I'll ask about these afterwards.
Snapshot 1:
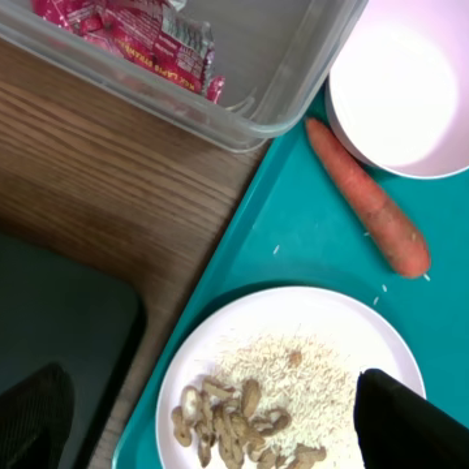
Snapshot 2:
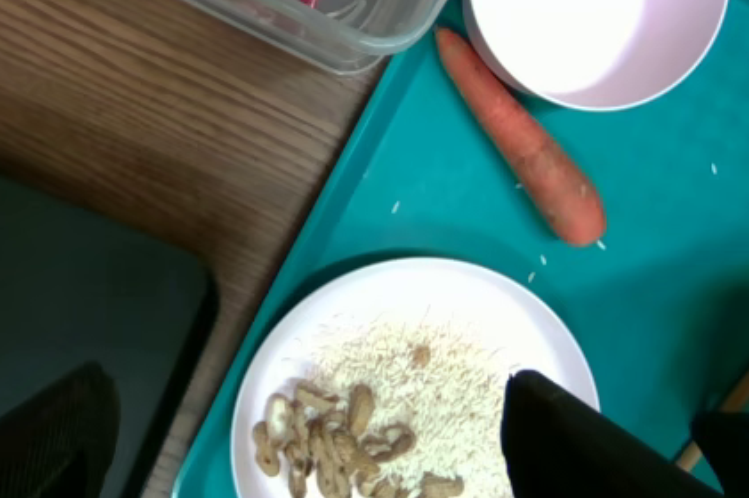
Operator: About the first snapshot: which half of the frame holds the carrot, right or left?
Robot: right
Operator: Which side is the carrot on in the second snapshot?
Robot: right
